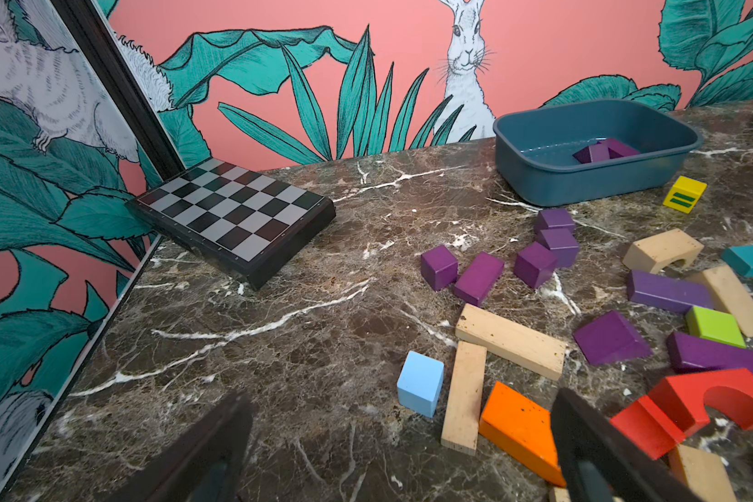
required lateral move for the dark blue storage bin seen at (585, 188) - right
forward gap from the jaw tips along the gripper's pointing direction to the dark blue storage bin - 12 inches
